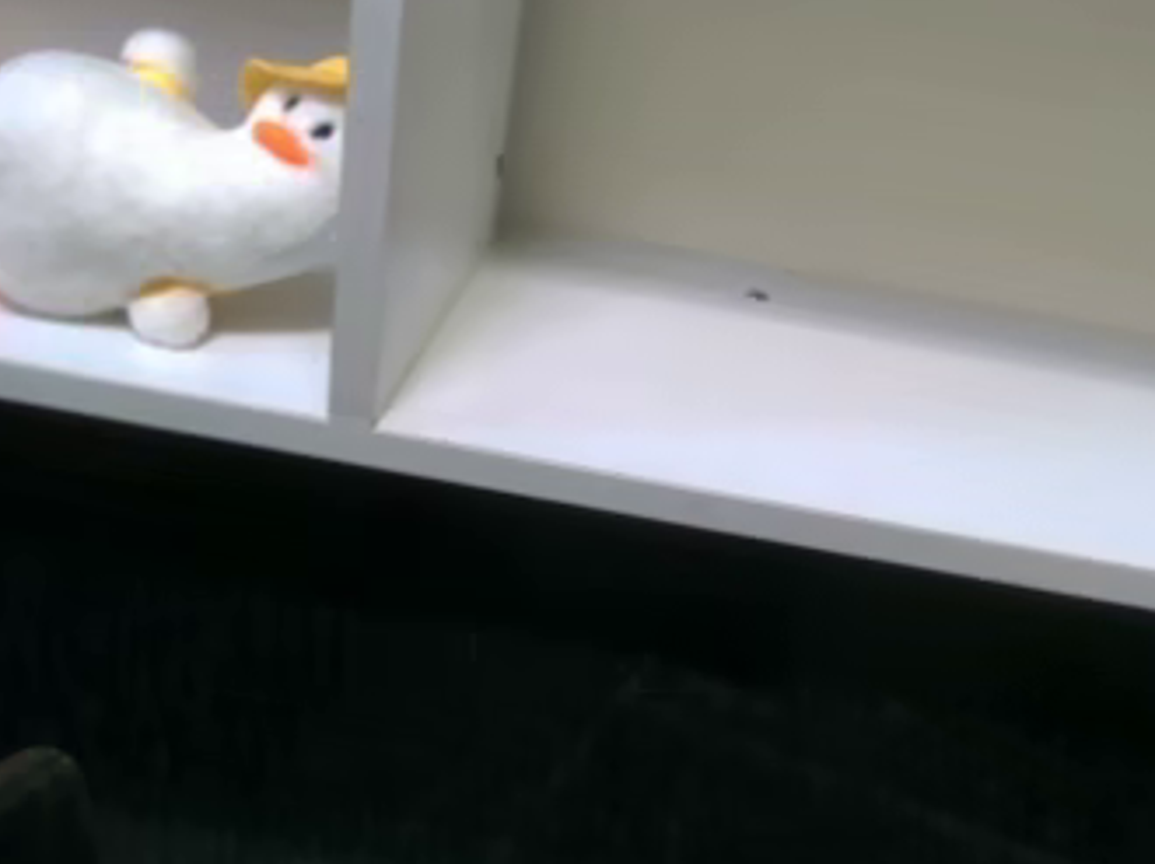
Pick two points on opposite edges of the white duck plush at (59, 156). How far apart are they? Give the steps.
True size ≈ 7.5 cm
Opposite edges: (37, 313), (75, 53)
Size in pixels = √((75 − 37)² + (313 − 53)²) = 263 px
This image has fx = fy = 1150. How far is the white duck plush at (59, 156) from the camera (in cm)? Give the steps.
Distance from the camera = focal length × true size ÷ size in pixels = 1150 × 7.5 ÷ 263 = 32.8 cm
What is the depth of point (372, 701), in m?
0.346
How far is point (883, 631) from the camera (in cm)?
41.9
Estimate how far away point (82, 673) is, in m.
0.337
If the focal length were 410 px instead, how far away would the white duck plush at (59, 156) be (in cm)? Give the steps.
Distance from the camera = focal length × true size ÷ size in pixels = 410 × 7.5 ÷ 263 = 11.7 cm
